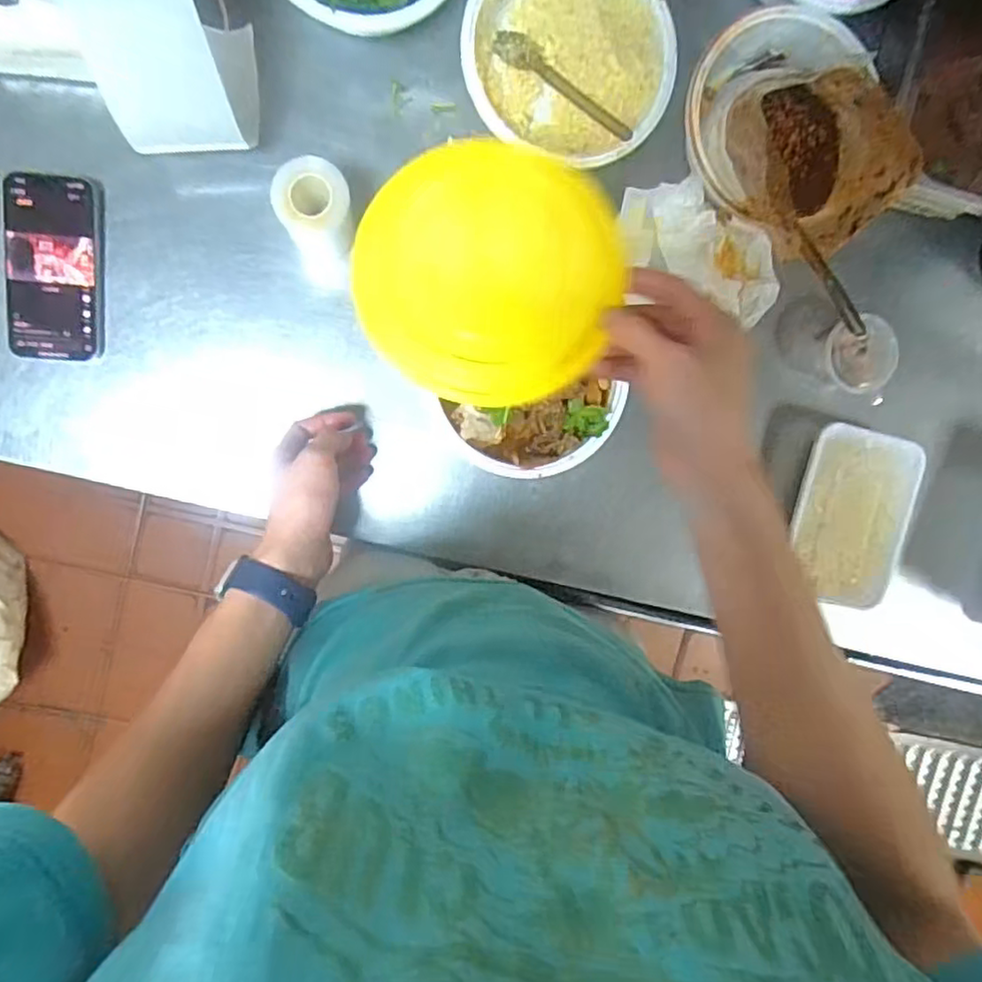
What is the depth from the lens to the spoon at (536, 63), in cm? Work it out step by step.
Opposite edges: (494, 37), (631, 129)
Real size across the view ≈ 13.9 cm
Apparent size = √((631 − 494)² + (129 − 37)²) = 165 px
Focal length ≈ 650 px
Distance from the camera = focal length × real size ÷ apparent size = 650 × 13.9 ÷ 165 = 54.8 cm
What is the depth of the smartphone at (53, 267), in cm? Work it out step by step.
Opposite edges: (53, 174), (53, 359)
Real size across the view ≈ 15.0 cm
Apparent size = 359 − 174 = 185 px
Distance from the camera = focal length × real size ÷ apparent size = 650 × 15.0 ÷ 185 = 52.7 cm
